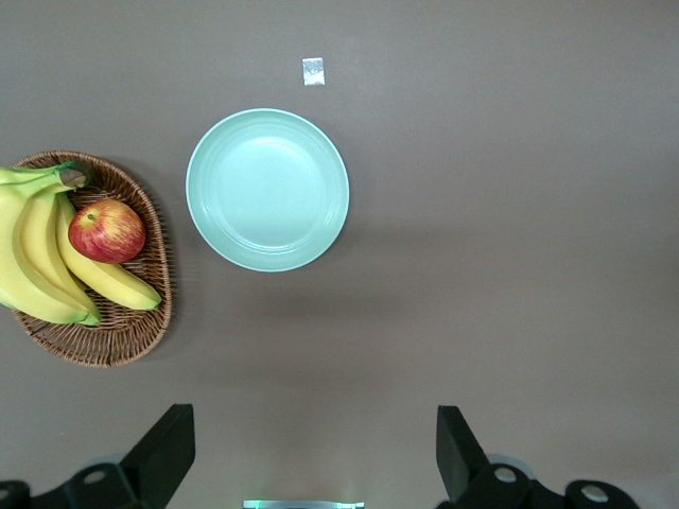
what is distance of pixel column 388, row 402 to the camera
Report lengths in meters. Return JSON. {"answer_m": 0.609}
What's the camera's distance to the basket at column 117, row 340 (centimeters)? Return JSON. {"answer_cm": 56.1}
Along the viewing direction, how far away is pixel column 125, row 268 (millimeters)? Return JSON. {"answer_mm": 534}
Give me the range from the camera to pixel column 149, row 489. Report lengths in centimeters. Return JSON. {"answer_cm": 11.5}
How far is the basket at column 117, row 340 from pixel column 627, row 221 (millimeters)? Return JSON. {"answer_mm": 709}
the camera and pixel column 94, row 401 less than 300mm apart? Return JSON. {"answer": false}
